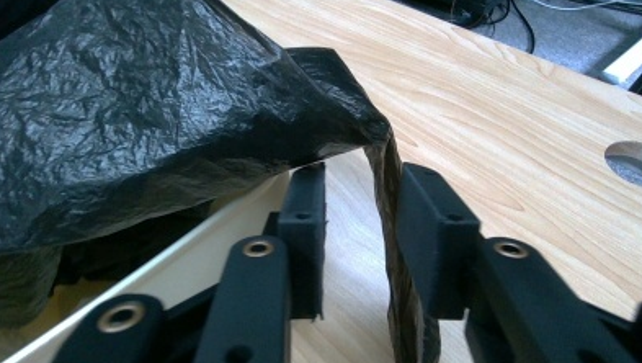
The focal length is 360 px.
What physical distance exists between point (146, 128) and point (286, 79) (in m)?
0.041

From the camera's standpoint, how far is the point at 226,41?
10.3 cm

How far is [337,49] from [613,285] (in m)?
0.339

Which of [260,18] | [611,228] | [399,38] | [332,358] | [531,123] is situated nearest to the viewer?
[332,358]

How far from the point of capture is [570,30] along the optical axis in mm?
1440

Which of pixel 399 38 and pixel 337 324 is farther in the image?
pixel 399 38

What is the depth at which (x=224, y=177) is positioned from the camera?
0.336ft

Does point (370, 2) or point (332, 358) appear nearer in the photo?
point (332, 358)

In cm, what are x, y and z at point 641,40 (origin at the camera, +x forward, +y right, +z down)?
(129.3, 119.6, -52.8)

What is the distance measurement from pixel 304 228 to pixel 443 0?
5.283ft

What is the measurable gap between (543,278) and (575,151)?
0.950 ft

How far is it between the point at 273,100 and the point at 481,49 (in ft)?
1.224

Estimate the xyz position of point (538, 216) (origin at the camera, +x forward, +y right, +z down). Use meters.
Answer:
(0.256, 0.159, 0.026)

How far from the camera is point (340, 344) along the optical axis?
0.712 ft

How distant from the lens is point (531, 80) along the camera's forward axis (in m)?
0.350

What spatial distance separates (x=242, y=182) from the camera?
10.8 centimetres

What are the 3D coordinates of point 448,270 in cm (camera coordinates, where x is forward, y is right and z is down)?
(7.7, 2.8, 1.9)

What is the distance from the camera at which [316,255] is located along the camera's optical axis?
0.078 m

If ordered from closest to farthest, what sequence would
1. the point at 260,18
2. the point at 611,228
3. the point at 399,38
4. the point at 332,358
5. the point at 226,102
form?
the point at 226,102, the point at 332,358, the point at 611,228, the point at 399,38, the point at 260,18

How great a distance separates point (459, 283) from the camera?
0.255ft

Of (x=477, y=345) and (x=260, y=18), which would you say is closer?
(x=477, y=345)

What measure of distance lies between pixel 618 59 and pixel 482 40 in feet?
4.057

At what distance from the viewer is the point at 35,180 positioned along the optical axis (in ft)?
0.365
